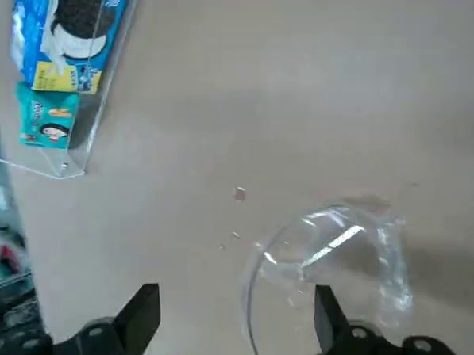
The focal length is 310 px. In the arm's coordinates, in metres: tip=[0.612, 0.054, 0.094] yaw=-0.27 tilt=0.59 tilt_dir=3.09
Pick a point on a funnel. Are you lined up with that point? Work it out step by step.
Funnel: at (328, 264)
Going straight down, the gripper lands at: (316, 232)
Gap right in the image ≈ 0.011 m
Gap up in the image ≈ -0.024 m
Image right, in the arm's axes = (cos(yaw), sin(yaw)) = (cos(-0.27), sin(-0.27)) = (0.964, -0.267)
Image up, in the arm's axes = (-sin(yaw), cos(yaw)) = (0.267, 0.964)
Move = gap right × image right + gap up × image up = 0.011 × (0.964, -0.267) + (-0.024) × (0.267, 0.964) = (0.004, -0.026) m
Target = tip + move = (0.612, 0.054) + (0.004, -0.026) = (0.616, 0.028) m
Length of the move = √(0.004² + (-0.026)²) = 0.026 m
Lined up (within 0.02 m)? 0.026 ≥ 0.02, so no
